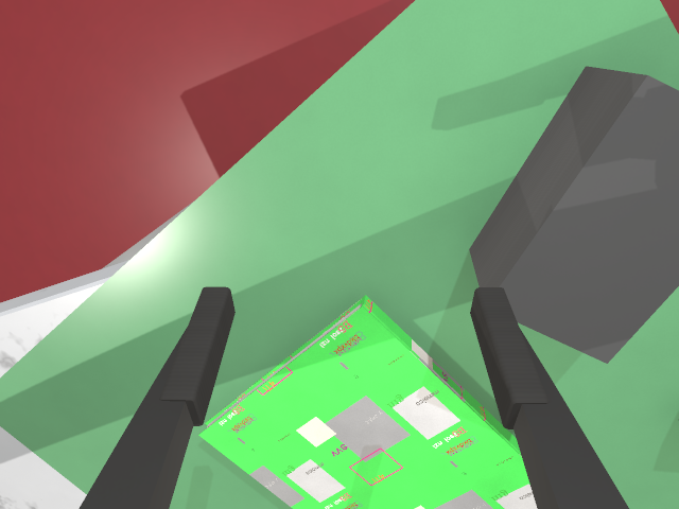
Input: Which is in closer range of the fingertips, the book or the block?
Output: The block
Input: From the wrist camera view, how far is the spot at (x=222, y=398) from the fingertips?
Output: Around 183 millimeters
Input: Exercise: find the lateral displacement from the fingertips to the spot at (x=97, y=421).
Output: Left: 173 millimeters
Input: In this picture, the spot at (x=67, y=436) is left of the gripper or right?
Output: Left
